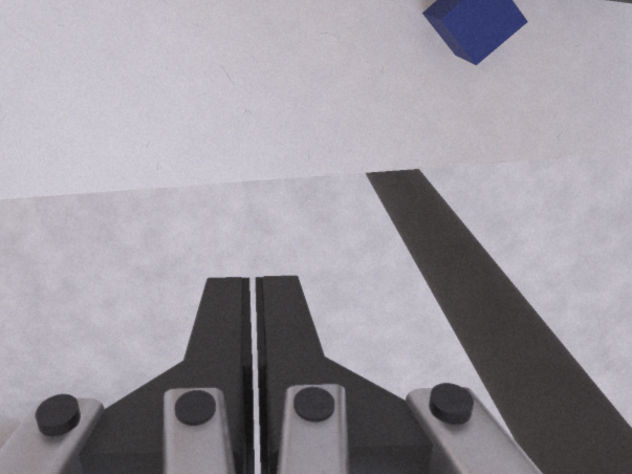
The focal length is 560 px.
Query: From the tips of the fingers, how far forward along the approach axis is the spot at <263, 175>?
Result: Roughly 20.9 cm.
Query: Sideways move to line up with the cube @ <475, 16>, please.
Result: It's 10.2 cm to the right.
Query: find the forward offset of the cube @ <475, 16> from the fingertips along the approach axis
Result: 18.7 cm in the pointing direction.
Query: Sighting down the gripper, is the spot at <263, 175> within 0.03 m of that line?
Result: no
